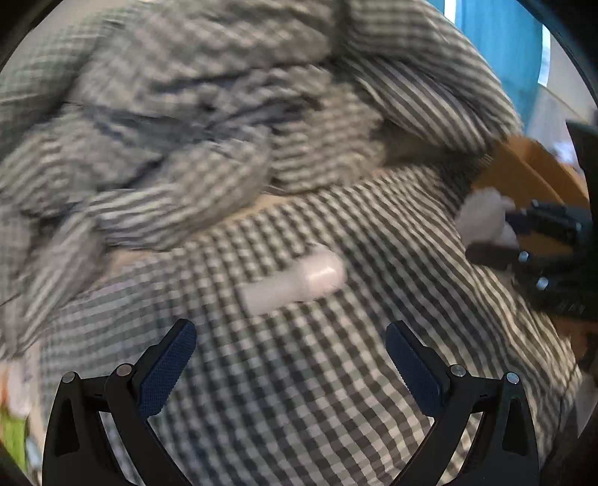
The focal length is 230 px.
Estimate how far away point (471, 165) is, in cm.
32.4
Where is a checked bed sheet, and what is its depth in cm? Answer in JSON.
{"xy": [299, 393], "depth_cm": 17.0}
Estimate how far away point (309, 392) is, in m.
0.171
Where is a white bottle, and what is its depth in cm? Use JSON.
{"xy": [293, 280], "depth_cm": 20.7}
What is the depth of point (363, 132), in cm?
29.1
